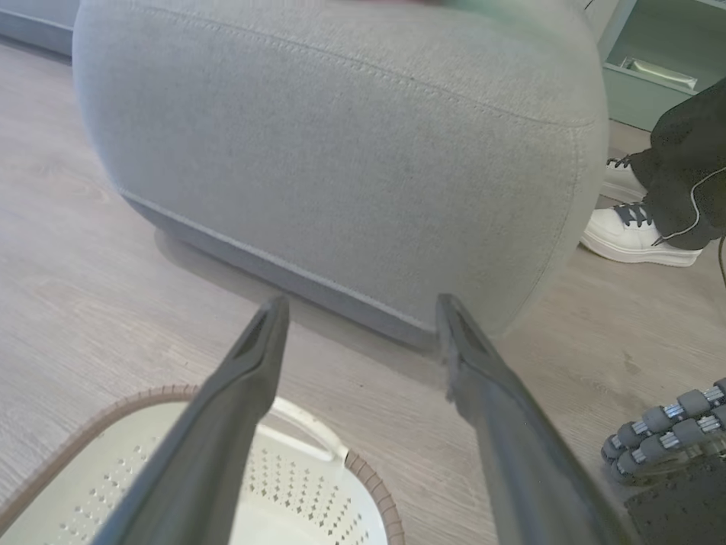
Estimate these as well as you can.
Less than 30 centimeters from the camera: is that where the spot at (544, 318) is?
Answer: No.
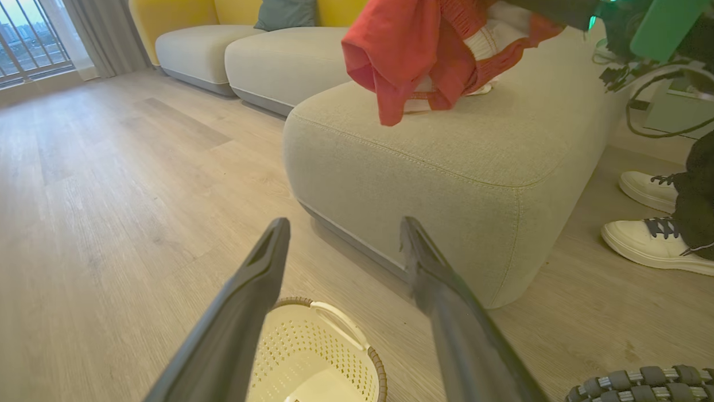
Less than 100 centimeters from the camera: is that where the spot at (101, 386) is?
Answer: Yes.
